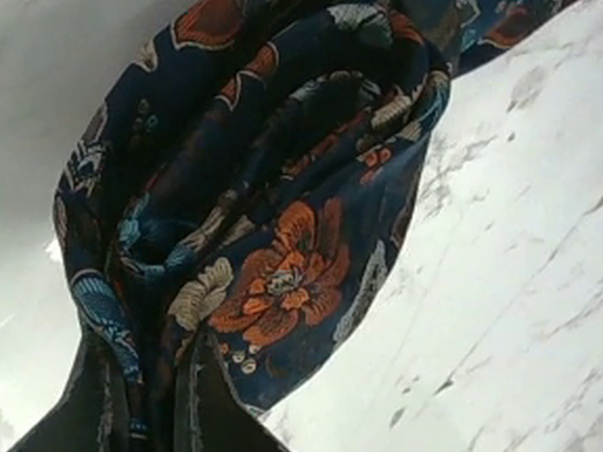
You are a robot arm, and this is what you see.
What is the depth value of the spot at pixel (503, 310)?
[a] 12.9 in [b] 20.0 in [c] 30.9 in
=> a
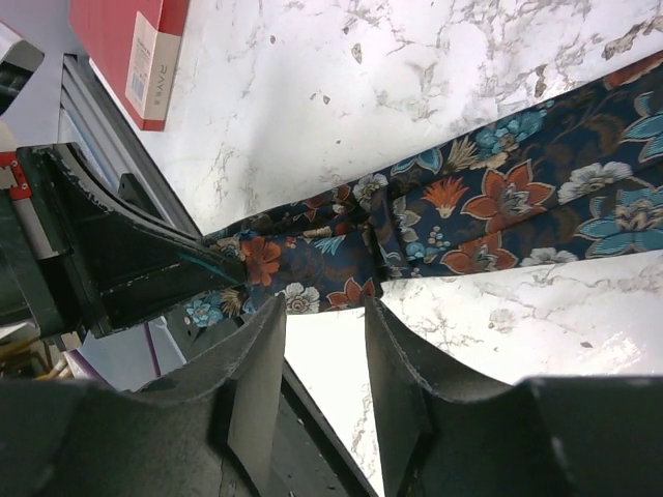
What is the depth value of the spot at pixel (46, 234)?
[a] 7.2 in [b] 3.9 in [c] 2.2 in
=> a
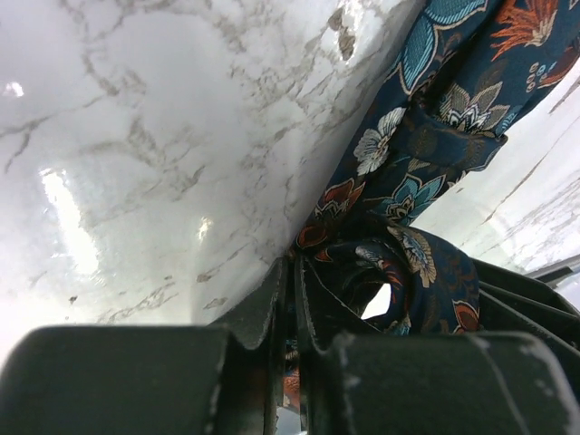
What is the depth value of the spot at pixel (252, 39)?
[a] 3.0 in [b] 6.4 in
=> a
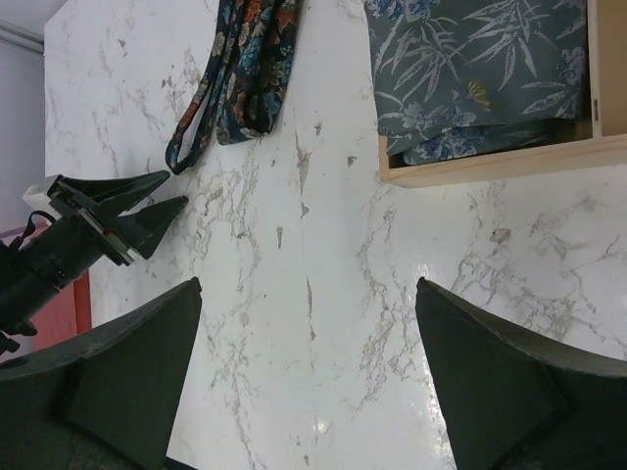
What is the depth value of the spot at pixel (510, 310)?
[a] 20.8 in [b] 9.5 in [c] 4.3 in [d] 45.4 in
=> b
